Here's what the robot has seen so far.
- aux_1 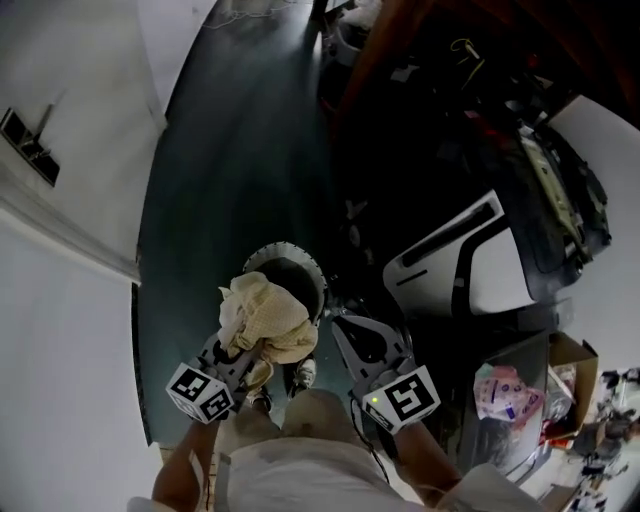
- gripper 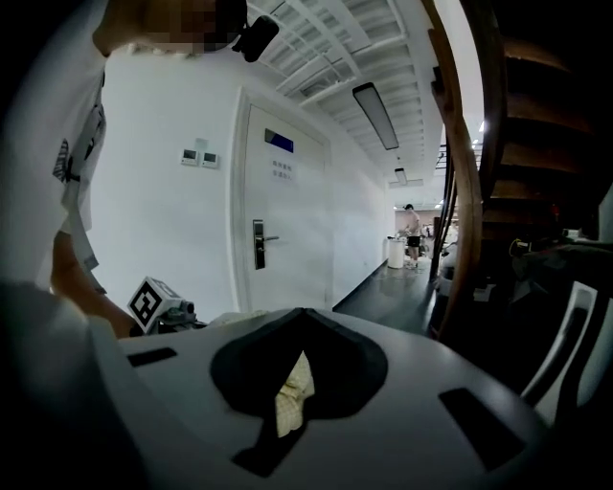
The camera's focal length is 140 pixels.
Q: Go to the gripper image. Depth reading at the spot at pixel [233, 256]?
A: 811 mm.
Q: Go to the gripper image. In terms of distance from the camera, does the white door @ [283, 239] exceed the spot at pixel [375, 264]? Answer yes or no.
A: No.
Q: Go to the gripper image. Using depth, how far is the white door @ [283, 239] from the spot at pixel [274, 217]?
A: 184 mm.
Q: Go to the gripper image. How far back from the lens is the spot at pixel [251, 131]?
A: 834 mm.
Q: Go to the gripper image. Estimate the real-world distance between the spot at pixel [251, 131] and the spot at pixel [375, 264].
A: 3250 mm.
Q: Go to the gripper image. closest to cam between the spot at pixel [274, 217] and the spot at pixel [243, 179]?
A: The spot at pixel [243, 179].
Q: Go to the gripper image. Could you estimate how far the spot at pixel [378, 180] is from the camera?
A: 3085 mm.
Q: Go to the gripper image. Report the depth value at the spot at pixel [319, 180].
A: 1395 mm.
